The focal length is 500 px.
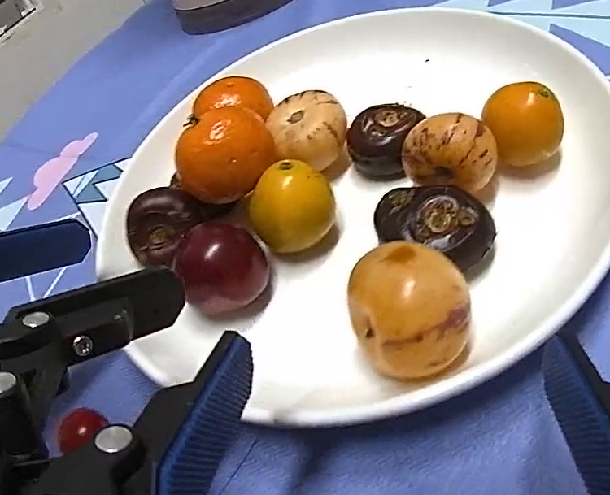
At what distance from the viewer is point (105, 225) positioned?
0.24 meters

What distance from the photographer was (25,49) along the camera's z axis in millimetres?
1174

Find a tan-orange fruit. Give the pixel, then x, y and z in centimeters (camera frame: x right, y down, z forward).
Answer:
(409, 313), at (3.0, 1.9, 14.1)

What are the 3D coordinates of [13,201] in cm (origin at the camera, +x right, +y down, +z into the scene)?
(-25.9, -3.5, 38.5)

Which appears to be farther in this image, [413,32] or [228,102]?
[413,32]

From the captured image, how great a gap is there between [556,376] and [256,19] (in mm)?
453

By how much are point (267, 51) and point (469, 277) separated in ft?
0.68

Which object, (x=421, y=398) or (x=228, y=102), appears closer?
(x=421, y=398)

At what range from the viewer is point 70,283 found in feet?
0.93

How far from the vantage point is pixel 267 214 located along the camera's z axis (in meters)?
0.21

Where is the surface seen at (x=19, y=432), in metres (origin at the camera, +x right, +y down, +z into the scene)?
(-0.058, 0.036, 0.082)

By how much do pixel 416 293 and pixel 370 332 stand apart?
0.02 meters

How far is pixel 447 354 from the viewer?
0.467 ft

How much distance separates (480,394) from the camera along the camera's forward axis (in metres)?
0.17

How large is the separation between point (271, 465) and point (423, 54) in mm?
244

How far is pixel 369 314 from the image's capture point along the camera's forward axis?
0.500ft

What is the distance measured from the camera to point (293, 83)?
311 mm

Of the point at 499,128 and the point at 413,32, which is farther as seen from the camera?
the point at 413,32
